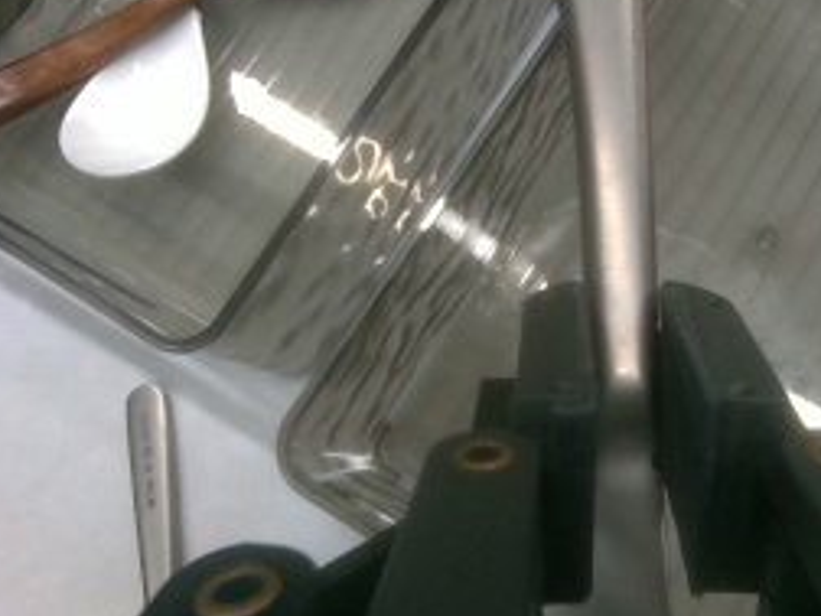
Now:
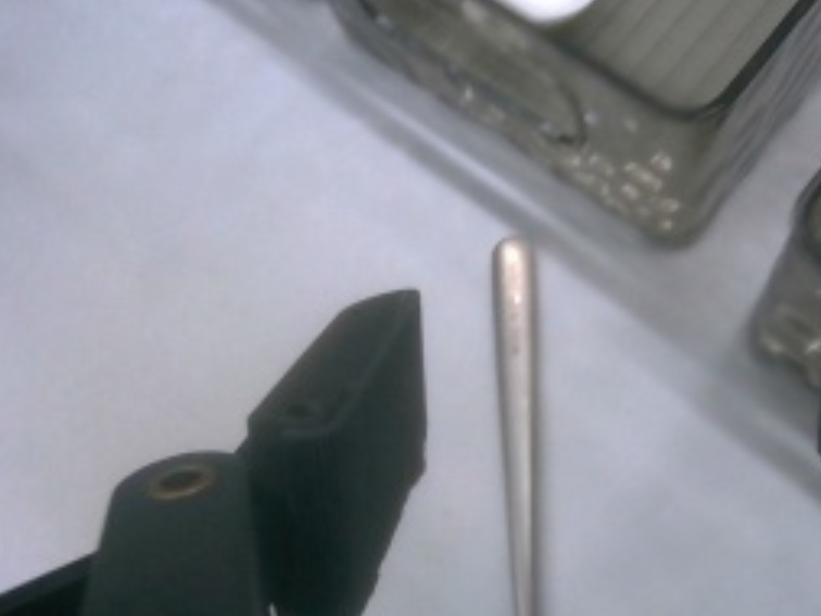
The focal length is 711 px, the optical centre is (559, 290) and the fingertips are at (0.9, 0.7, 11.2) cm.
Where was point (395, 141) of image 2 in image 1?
[19, 291]
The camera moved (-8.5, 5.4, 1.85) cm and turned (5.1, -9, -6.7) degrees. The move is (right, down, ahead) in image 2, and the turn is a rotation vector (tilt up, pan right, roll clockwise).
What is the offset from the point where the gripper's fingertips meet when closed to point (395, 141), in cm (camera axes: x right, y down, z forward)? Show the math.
Same point in image 1: (19, 291)
Lens distortion: small
With the camera's turn undone = (19, 291) rotated by (-5.1, 9, 6.7) degrees = (177, 300)
Shift in x = 177 - 395 = -218 px
Pixels from centre = 177 - 559 = -382 px
Depth = (focal length × move right - pixels from centre × move ahead) / shift = (711 × (-8.5) - (-382) × 1.85) / (-218) = (-6043.5 - (-706.7)) / (-218) = -5336.8 / (-218) = 24.5 cm
Right of the camera = (x - centre x) × depth / focal length = (395 - 559) × 24.5 / 711 = -5.7 cm
Down from the camera = (y - centre y) × depth / focal length = (141 - 290) × 24.5 / 711 = -5.1 cm
Offset = (right, down, depth) - fingertips = (-5.7, -5.1, 24.5) - (0.9, 0.7, 11.2) = (-6.6, -5.8, 13.3) cm
Is that point where the fingertips would close? no
